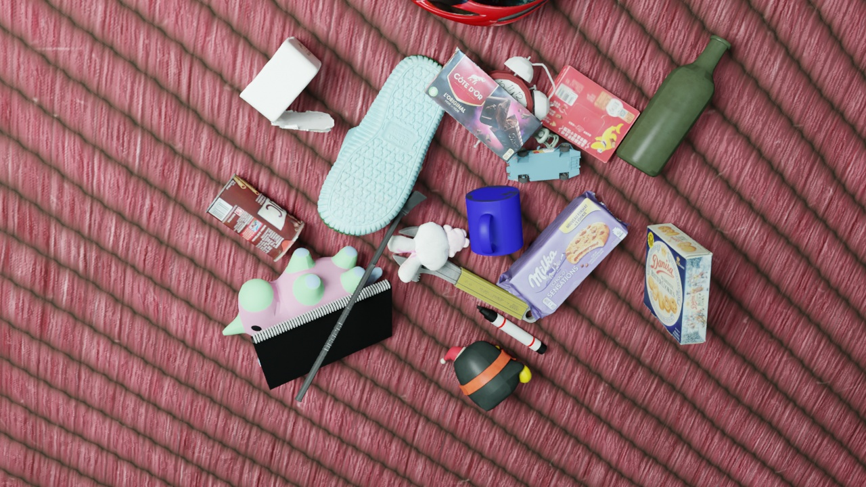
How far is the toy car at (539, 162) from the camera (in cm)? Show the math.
Edges: (506, 164), (580, 160)
True size across the view ≈ 11.0 cm
Size in pixels = √((580 − 506)² + (164 − 160)²) = 74 px
Focal length ≈ 620 px
Depth = focal length × true size ÷ size in pixels = 620 × 11.0 ÷ 74 = 92.2 cm
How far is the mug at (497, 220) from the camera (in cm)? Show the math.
Edges: (494, 185), (494, 256)
True size across the view ≈ 10.3 cm
Size in pixels = 256 − 185 = 71 px
Depth = focal length × true size ÷ size in pixels = 620 × 10.3 ÷ 71 = 89.9 cm
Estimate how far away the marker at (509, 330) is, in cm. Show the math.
Edges: (477, 307), (546, 351)
True size across the view ≈ 13.6 cm
Size in pixels = √((546 − 477)² + (351 − 307)²) = 82 px
Depth = focal length × true size ÷ size in pixels = 620 × 13.6 ÷ 82 = 102.8 cm
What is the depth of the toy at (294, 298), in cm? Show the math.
Edges: (222, 333), (364, 268)
True size across the view ≈ 23.3 cm
Size in pixels = √((364 − 222)² + (333 − 268)²) = 156 px
Depth = focal length × true size ÷ size in pixels = 620 × 23.3 ÷ 156 = 92.6 cm
